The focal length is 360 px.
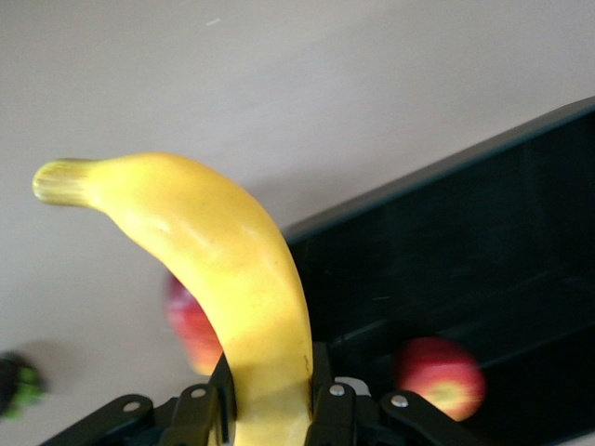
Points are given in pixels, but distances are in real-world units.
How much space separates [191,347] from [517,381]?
0.312 m

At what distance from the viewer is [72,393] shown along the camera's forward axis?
38.1 centimetres

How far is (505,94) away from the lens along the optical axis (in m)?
0.315

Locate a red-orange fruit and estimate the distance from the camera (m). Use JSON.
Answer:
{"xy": [191, 323], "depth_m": 0.305}

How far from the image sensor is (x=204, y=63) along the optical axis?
31.1 cm

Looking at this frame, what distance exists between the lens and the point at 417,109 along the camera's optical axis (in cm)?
31.8

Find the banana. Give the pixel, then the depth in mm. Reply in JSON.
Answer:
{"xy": [223, 260], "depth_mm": 116}

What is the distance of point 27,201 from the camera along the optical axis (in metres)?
0.338

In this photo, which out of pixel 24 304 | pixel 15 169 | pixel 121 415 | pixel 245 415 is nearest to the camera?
pixel 121 415

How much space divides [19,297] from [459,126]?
17.95 inches

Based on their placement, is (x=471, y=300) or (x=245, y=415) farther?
(x=471, y=300)

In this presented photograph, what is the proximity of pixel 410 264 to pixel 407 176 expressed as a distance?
85 mm

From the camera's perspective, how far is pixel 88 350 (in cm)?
37.0

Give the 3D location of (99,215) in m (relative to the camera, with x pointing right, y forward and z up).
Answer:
(-0.191, 0.340, 0.011)

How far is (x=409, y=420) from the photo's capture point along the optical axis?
3.93 inches

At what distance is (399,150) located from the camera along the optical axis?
1.069 ft

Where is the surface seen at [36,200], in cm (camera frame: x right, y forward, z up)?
(-24.9, 33.7, 2.5)

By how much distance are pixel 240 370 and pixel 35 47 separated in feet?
1.127
